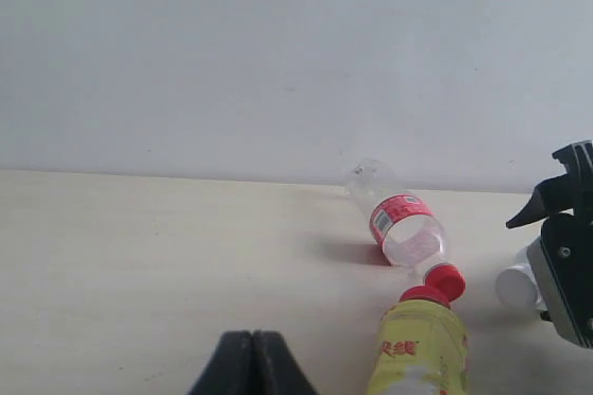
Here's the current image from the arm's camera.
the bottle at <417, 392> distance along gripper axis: 156 mm
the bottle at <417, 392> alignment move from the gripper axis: Right 96 mm and down 125 mm
